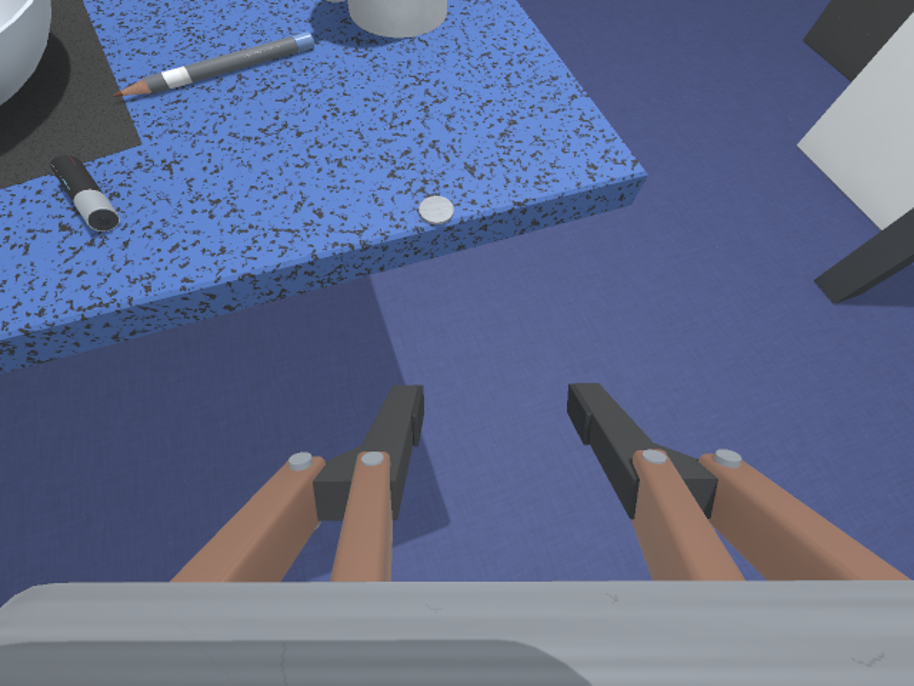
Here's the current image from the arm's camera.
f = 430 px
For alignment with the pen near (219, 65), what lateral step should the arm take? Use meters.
0.171 m to the left, approximately.

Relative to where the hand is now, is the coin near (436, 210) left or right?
Going by the photo, left.

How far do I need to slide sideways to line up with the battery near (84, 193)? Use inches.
It comes to 8.1 in to the left.

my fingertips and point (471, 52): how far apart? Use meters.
Roughly 0.290 m.

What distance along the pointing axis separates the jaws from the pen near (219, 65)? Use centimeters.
Still 20.0 cm.

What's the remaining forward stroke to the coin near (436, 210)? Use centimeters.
Around 12.9 cm forward.

